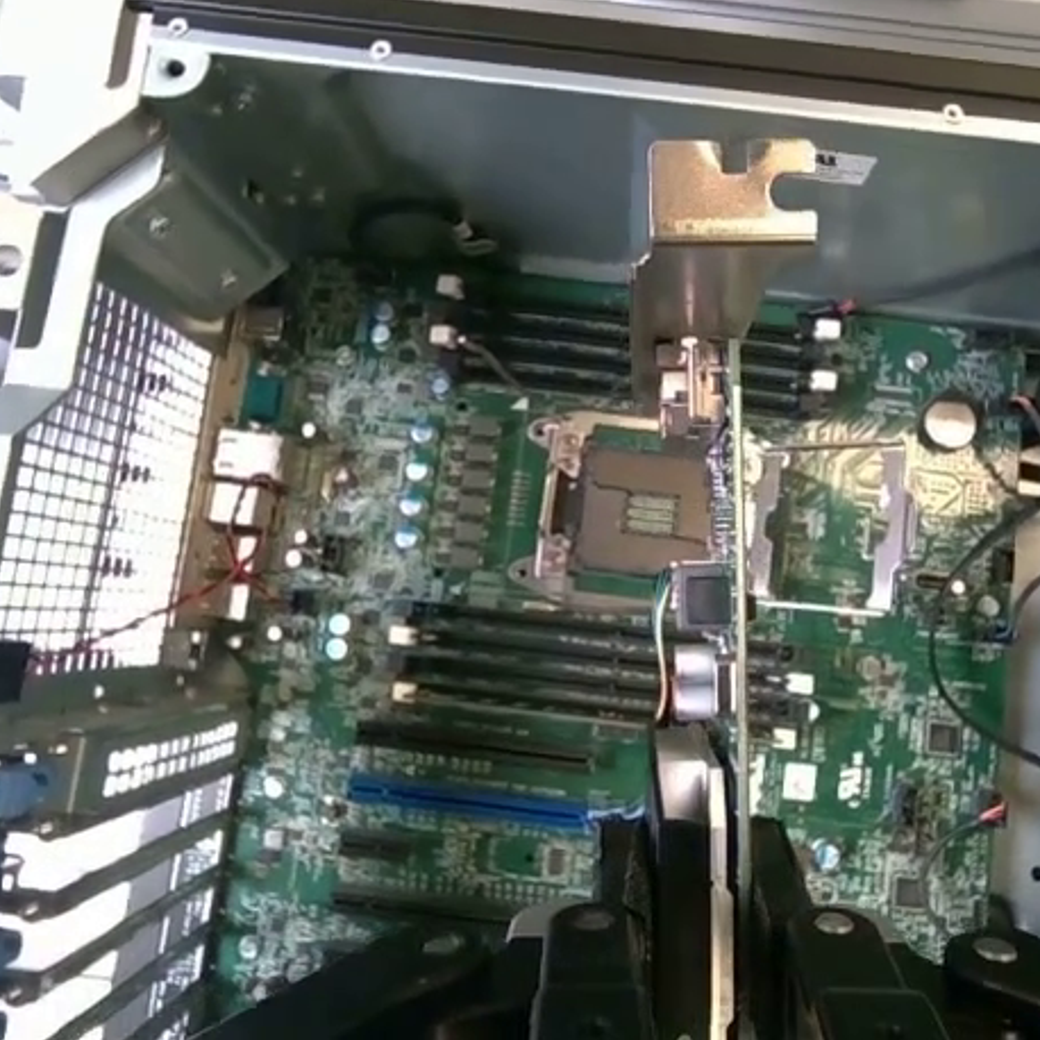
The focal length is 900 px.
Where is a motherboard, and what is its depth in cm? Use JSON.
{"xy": [475, 521], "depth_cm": 34.7}
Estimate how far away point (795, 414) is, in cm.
34.9
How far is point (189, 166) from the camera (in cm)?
24.0
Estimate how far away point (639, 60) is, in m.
0.214
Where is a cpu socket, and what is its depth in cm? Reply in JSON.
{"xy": [627, 489], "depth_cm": 35.0}
